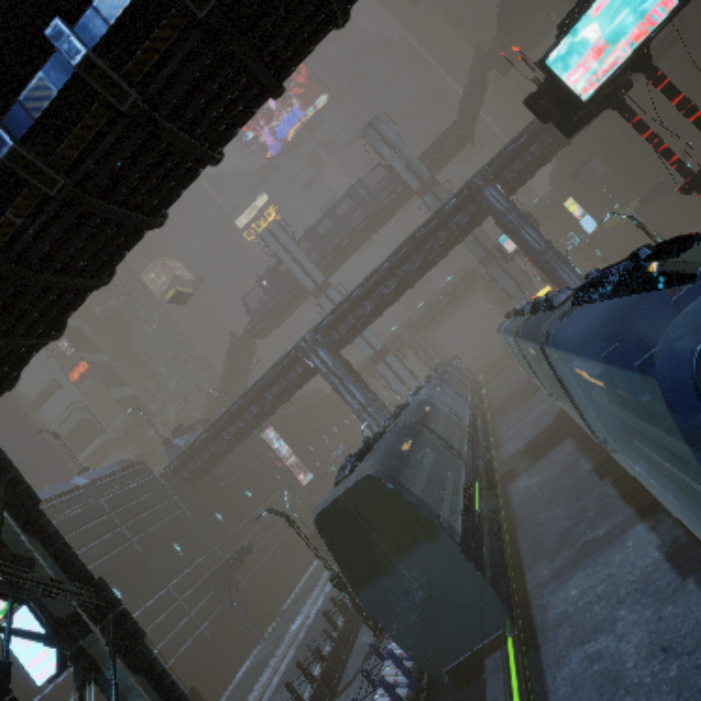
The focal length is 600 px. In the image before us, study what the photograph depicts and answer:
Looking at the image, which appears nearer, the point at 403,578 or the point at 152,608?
the point at 403,578

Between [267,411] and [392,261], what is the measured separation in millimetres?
12367

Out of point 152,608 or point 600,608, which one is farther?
point 152,608

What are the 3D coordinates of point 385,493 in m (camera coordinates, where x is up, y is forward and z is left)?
(-3.38, 13.87, -0.78)

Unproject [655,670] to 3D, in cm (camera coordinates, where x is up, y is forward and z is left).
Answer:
(-584, 1092, -551)

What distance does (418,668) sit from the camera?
48.6 ft

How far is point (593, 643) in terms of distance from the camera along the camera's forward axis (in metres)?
12.9

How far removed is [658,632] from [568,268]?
989 inches

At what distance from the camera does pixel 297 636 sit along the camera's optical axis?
1122 inches

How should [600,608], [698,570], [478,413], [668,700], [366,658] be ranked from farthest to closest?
[478,413] → [366,658] → [600,608] → [698,570] → [668,700]

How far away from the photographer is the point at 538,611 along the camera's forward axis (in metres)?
15.9

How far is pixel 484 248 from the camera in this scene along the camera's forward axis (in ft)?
189

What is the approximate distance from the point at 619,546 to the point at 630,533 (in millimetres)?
510

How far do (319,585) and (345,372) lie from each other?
13081mm

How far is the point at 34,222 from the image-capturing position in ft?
24.3

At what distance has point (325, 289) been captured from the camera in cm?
6072

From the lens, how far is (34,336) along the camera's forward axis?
9.21 m

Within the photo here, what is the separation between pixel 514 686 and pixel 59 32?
14.4m

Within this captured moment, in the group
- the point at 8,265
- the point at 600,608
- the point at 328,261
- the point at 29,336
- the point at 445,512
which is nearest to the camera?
the point at 8,265

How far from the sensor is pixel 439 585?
13691mm

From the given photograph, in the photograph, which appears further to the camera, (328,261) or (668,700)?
(328,261)

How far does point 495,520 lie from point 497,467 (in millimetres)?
14569

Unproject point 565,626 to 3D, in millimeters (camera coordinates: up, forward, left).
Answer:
(-6666, 14330, -5111)
